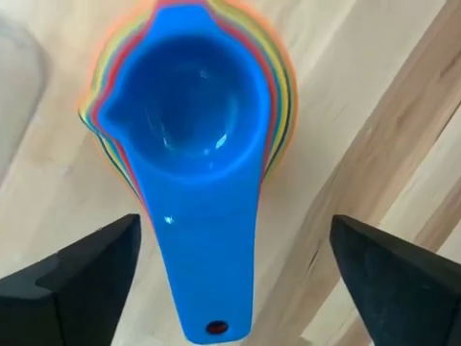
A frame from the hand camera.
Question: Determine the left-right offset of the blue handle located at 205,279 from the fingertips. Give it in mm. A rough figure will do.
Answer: left: 13 mm

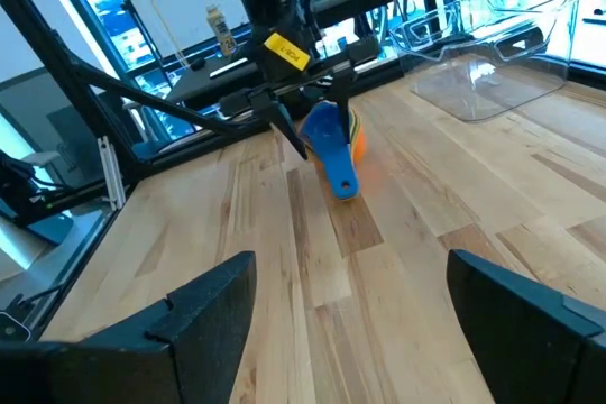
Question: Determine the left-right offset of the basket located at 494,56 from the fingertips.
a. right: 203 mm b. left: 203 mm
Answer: a.

